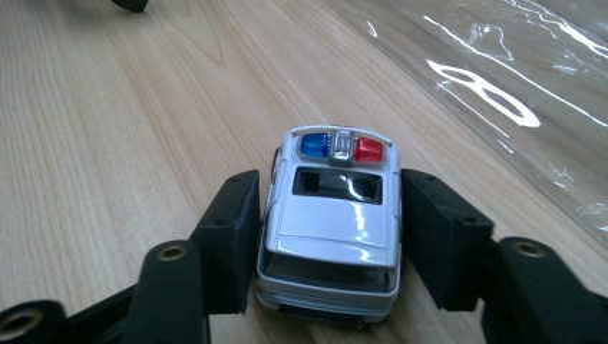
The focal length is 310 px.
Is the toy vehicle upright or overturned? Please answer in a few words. Upright, with its roof facing up.
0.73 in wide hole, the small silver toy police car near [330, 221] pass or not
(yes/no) no
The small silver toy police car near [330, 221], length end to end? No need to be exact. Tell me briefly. Looks like 2 in.
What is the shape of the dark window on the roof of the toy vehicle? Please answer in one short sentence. The dark window on the roof is roughly rectangular.
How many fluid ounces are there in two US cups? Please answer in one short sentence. There are 16 US fluid ounces in two US cups.
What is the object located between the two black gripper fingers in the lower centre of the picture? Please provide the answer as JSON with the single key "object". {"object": "toy police car"}
